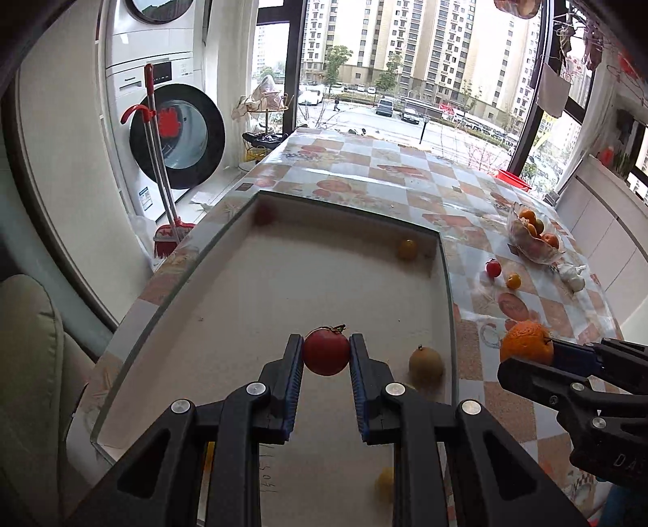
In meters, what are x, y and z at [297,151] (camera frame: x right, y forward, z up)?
(-0.057, 0.453, 0.252)

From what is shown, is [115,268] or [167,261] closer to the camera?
[167,261]

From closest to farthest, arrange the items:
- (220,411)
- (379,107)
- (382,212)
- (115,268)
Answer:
(220,411), (382,212), (115,268), (379,107)

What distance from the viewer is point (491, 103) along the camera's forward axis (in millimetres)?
2017

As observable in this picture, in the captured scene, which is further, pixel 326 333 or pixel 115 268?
pixel 115 268

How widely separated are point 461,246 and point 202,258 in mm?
303

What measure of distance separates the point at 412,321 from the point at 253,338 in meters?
0.133

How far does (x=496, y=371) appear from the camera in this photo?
0.587 ft

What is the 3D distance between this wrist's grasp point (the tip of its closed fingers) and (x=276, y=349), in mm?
62

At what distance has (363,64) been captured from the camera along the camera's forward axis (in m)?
2.296

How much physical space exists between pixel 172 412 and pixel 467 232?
1.247ft

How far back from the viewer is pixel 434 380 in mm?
153

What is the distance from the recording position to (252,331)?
0.184 m

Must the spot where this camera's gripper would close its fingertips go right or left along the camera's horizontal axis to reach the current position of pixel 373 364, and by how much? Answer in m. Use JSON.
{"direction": "right", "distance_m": 0.019}

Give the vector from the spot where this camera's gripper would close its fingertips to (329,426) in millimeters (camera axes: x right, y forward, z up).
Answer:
(2, 11, -62)

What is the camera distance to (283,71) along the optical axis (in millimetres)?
1236

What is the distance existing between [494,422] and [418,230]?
223mm

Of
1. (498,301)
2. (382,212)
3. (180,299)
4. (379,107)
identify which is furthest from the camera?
(379,107)

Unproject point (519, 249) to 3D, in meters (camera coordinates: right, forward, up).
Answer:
(0.313, 0.316, 0.045)

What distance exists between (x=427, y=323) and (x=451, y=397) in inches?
3.27

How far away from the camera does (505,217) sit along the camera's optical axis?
38.2 centimetres

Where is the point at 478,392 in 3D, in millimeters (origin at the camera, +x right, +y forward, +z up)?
(127, 166, -96)

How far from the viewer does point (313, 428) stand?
14.0 cm

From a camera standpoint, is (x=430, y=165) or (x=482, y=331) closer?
(x=482, y=331)

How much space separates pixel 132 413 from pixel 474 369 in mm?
276

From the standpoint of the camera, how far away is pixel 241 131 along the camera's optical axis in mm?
1367

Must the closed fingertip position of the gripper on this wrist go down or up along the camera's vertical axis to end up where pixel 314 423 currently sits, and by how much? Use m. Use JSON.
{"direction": "down", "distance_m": 0.060}
